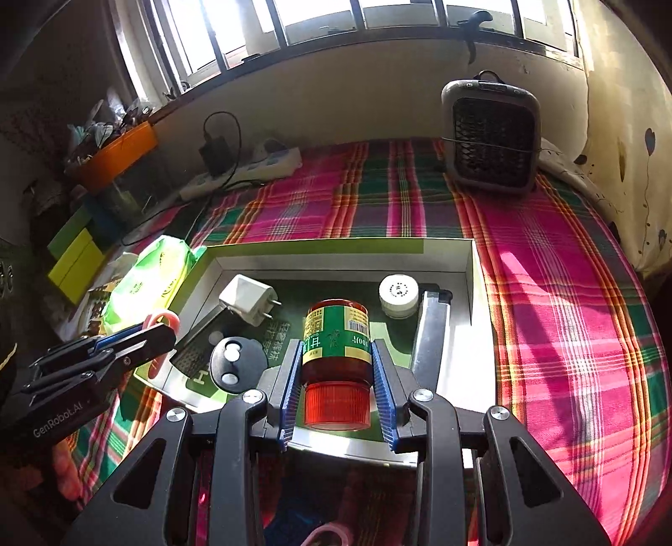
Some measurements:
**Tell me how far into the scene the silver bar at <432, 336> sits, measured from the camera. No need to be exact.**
It's roughly 0.15 m from the lens.

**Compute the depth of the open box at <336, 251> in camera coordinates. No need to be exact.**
It's 0.21 m away.

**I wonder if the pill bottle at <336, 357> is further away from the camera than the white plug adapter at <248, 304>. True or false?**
False

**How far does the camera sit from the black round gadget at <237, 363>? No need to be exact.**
Maybe 0.16 m.

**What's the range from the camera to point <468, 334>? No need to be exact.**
0.16 m from the camera.

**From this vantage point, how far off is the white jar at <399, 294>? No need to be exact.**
0.17 m, roughly.

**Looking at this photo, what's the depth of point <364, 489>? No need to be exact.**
Estimated at 0.11 m.

